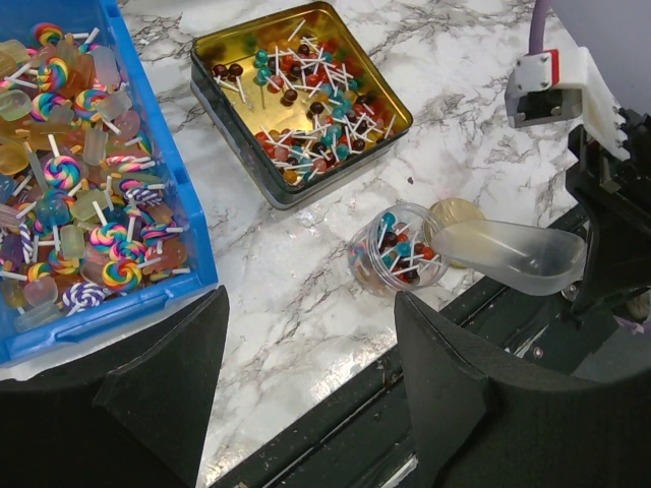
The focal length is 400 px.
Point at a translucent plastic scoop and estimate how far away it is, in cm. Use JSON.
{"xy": [534, 259], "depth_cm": 31.8}
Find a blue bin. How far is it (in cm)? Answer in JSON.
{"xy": [75, 15], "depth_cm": 29.9}
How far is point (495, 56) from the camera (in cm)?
58.3
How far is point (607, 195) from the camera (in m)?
0.23
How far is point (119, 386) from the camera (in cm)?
7.2
